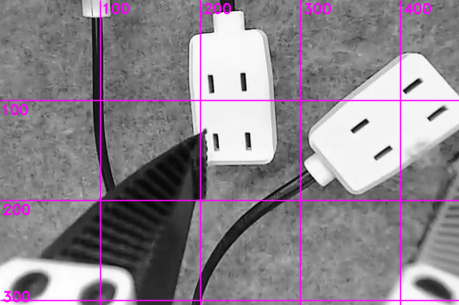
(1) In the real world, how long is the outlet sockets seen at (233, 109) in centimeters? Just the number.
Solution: 6.1
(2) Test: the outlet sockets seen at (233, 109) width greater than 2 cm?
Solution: yep
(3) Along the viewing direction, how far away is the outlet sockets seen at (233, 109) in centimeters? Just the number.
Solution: 16.3
